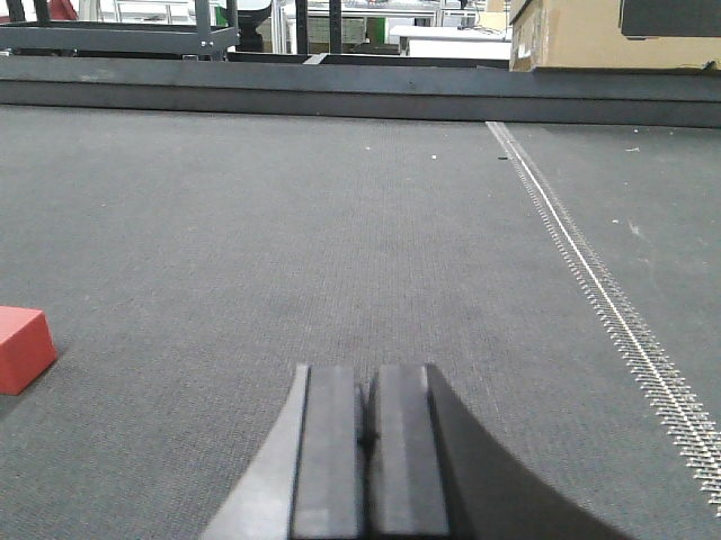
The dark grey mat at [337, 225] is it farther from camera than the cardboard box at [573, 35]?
no

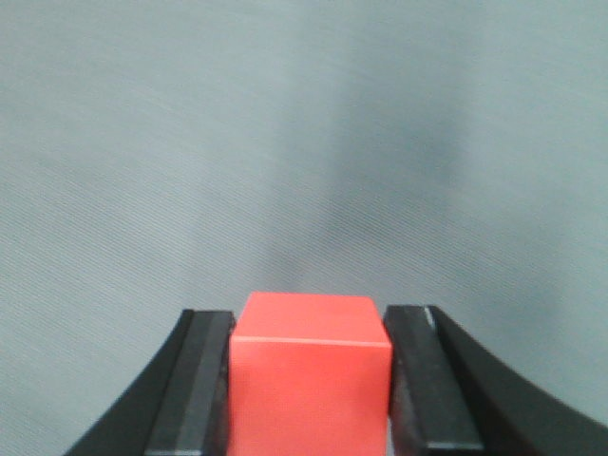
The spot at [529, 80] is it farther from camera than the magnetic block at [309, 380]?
yes

